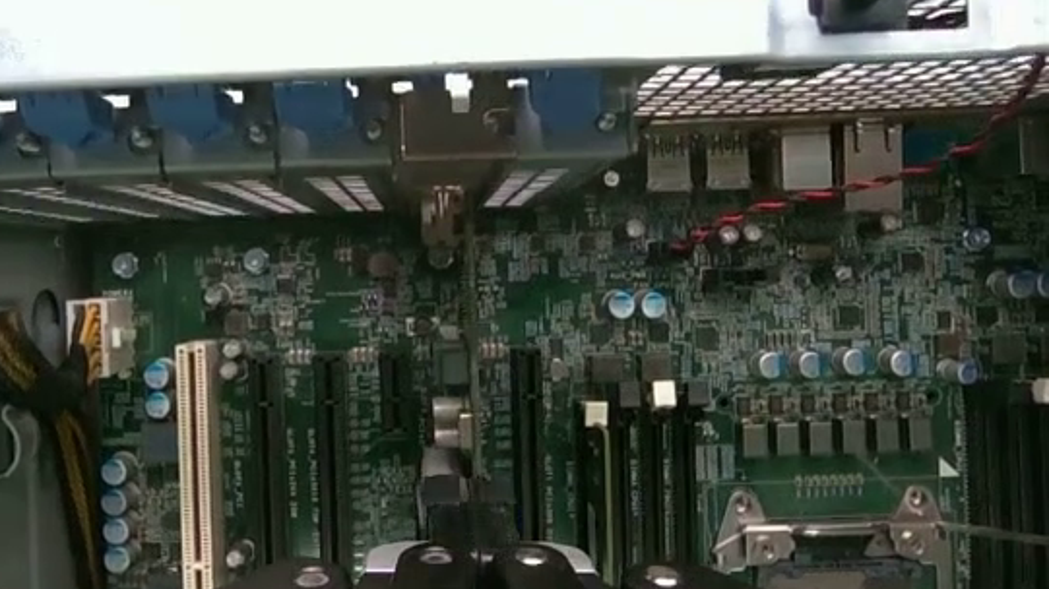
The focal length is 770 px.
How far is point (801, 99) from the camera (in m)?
0.187
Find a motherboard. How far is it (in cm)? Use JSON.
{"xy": [745, 403], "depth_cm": 23.8}
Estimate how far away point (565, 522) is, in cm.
23.7
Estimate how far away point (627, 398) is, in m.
0.221
